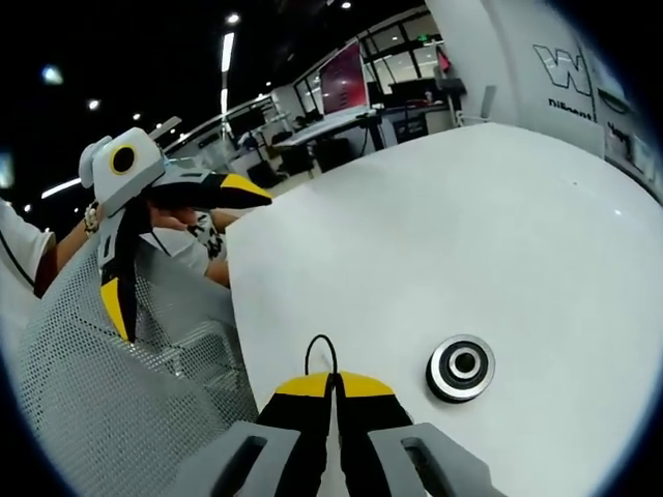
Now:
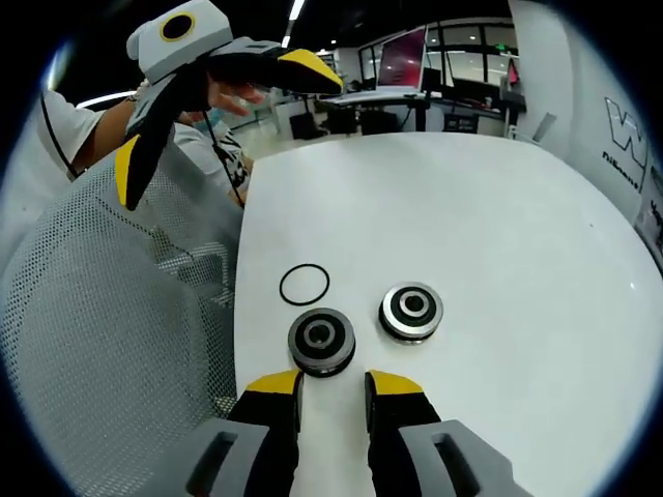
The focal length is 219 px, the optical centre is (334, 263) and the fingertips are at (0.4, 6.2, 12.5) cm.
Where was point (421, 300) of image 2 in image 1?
[471, 357]
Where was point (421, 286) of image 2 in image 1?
[466, 338]
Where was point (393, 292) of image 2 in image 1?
[439, 353]
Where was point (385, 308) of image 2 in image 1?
[434, 376]
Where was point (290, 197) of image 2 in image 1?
[275, 265]
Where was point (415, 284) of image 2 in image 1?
[458, 337]
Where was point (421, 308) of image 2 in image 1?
[472, 366]
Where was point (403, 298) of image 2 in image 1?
[452, 359]
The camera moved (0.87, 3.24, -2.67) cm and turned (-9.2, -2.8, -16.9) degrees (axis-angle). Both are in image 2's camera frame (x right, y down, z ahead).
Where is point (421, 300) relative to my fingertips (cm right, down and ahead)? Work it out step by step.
In image 1: (471, 357)
Lens distortion: too large to triangulate
Depth by eye ≈ 13.6 cm
Right of the camera ≈ 5.7 cm
Down from the camera ≈ 2.5 cm
Offset = (right, down, depth) − fingertips = (5.7, 2.5, 13.6) − (0.4, 6.2, 12.5) = (5.3, -3.7, 1.1) cm
Would closing now pinch that exact spot? no
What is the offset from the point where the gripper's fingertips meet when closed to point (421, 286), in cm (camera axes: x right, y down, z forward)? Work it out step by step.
In image 1: (466, 338)
Lens distortion: too large to triangulate
Depth by eye ≈ 14.5 cm
Right of the camera ≈ 6.1 cm
Down from the camera ≈ 1.6 cm
Offset = (right, down, depth) − fingertips = (6.1, 1.6, 14.5) − (0.4, 6.2, 12.5) = (5.7, -4.6, 2.0) cm
Would closing now pinch that exact spot? no
